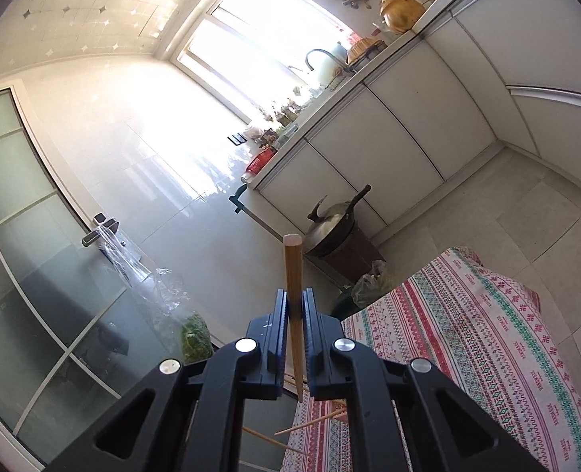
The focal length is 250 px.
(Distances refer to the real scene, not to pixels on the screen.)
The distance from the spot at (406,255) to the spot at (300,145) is 755 mm.
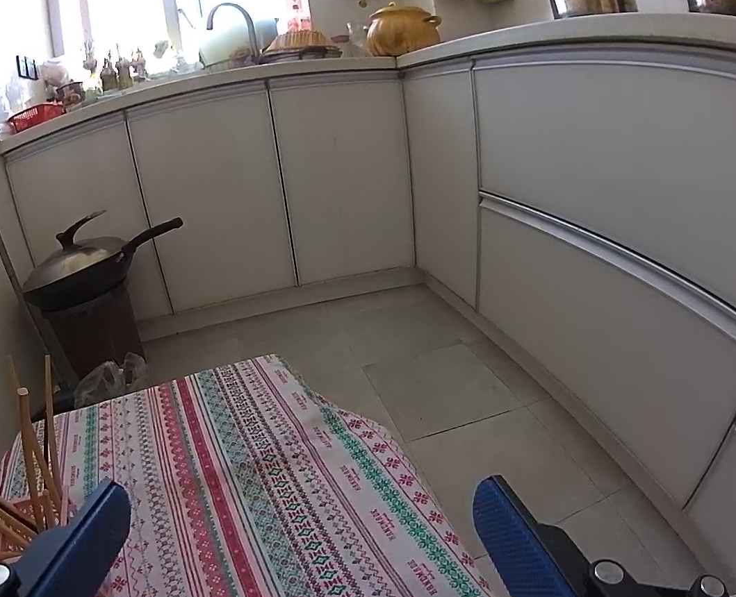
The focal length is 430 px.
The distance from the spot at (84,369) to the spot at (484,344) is 1087 mm.
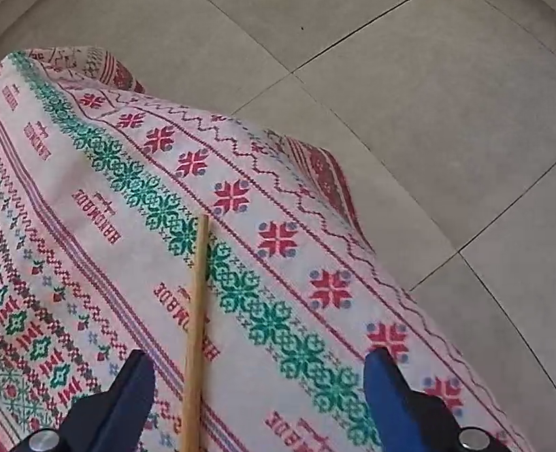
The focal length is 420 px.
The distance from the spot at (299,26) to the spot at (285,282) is 487 mm.
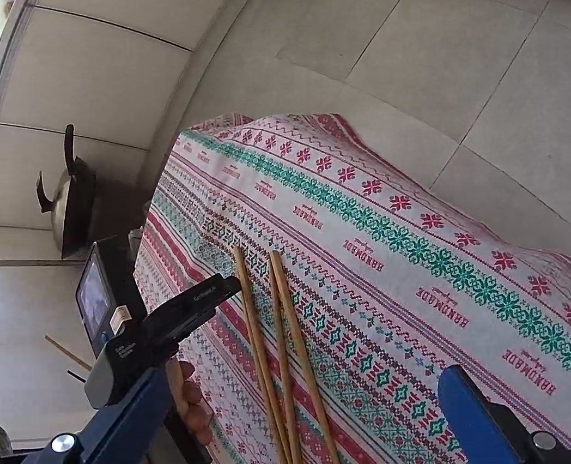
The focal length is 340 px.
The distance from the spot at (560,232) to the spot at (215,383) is 488 mm.
